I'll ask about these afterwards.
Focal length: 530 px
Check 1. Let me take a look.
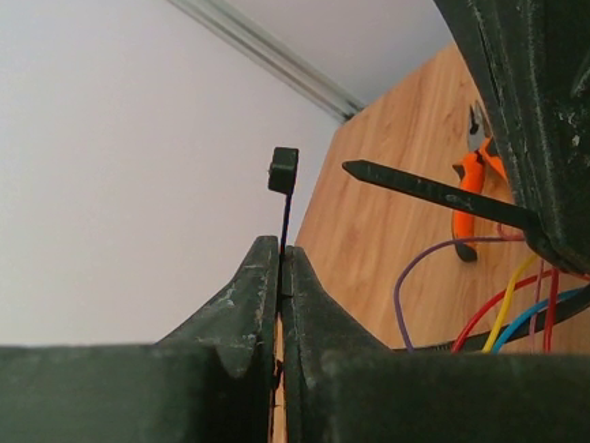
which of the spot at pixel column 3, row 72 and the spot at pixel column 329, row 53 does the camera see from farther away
The spot at pixel column 329, row 53
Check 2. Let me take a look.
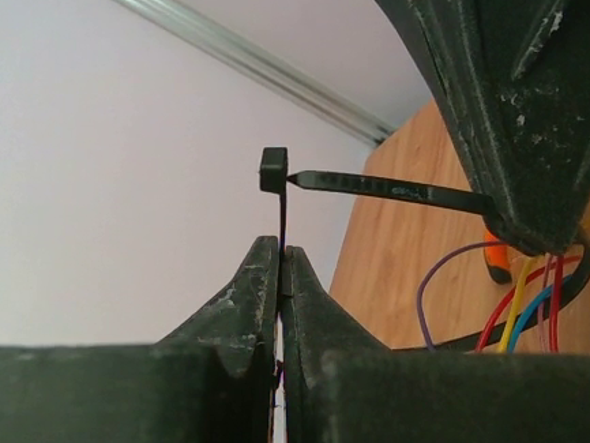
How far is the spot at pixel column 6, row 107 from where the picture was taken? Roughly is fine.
64 centimetres
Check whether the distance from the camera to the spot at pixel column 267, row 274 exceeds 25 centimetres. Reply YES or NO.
NO
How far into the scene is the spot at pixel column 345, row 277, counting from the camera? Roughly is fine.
66 centimetres
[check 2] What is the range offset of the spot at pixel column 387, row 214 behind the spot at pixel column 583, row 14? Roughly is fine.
52 centimetres
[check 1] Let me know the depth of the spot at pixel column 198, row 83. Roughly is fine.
74 centimetres
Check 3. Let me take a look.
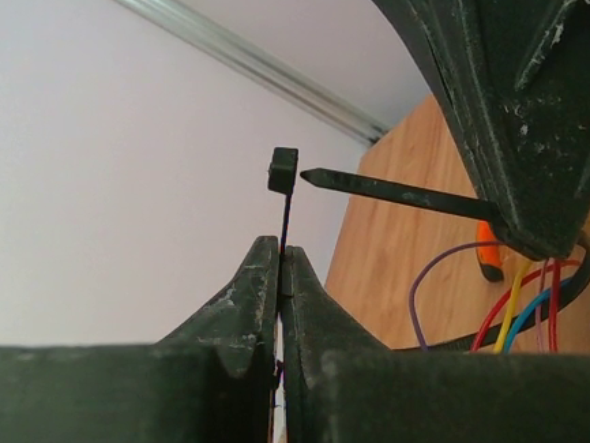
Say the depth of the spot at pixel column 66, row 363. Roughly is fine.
3 centimetres
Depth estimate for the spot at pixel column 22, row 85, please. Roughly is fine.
66 centimetres
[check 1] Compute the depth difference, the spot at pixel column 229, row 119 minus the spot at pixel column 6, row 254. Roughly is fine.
20 centimetres
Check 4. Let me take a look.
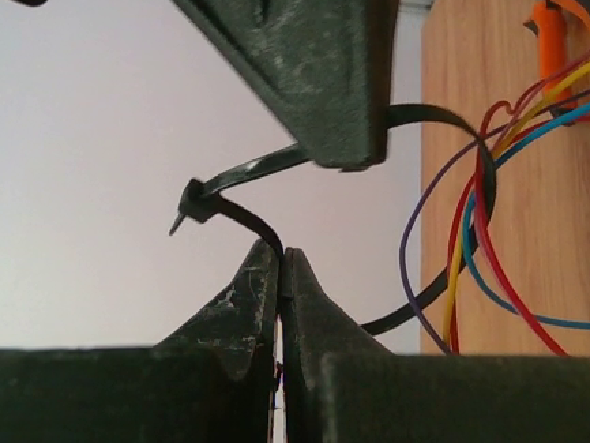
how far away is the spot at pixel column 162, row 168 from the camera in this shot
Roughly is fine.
67 centimetres
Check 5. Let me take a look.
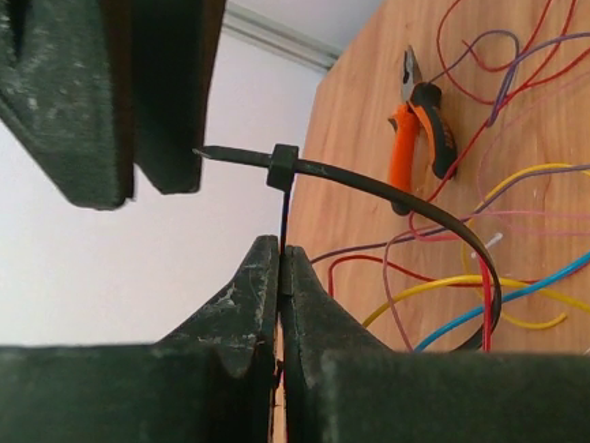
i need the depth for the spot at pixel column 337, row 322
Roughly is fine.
9 centimetres
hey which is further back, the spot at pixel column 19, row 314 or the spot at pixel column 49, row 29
The spot at pixel column 19, row 314
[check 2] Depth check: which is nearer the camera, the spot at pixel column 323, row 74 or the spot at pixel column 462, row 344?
The spot at pixel column 462, row 344
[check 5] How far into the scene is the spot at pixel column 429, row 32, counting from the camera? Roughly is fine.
46 centimetres
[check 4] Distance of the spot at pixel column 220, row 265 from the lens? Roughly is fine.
64 centimetres
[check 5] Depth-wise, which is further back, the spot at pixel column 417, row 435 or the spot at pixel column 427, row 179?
The spot at pixel column 427, row 179
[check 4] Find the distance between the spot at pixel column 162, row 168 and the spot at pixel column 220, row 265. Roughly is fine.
15 centimetres
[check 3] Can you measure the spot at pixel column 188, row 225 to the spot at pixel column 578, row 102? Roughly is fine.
60 centimetres
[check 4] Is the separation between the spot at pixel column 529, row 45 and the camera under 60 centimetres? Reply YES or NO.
YES
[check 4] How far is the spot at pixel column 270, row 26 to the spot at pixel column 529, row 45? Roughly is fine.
37 centimetres
